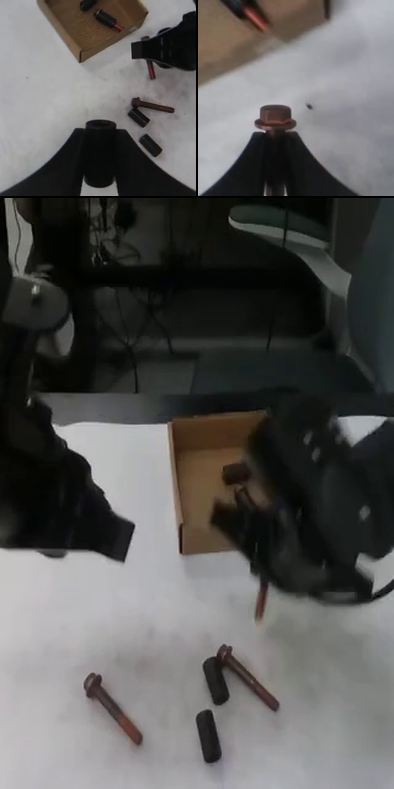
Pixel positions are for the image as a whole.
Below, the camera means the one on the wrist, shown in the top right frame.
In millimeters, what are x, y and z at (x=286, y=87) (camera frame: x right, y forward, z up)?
(-7, 171, 8)

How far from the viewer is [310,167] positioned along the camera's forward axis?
0.086 m

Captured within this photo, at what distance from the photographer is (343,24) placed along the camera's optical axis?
0.543 ft

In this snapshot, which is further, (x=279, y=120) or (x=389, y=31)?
(x=389, y=31)

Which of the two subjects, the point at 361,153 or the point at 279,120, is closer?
the point at 279,120

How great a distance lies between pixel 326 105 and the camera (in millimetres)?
166

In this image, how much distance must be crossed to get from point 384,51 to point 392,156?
2.68 inches

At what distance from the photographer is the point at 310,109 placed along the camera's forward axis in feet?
0.550

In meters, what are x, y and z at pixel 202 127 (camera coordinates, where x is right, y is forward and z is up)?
(-0.073, 0.181, -0.023)

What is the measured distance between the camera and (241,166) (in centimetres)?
8.4

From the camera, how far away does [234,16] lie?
0.583 ft

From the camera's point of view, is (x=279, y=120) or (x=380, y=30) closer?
(x=279, y=120)

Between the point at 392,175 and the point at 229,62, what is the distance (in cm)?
12.8

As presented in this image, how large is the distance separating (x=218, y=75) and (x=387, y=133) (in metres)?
0.124

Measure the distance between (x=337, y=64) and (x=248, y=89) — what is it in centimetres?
6.8

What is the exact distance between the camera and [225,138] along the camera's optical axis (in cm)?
17.7

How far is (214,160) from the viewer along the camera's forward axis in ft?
0.583
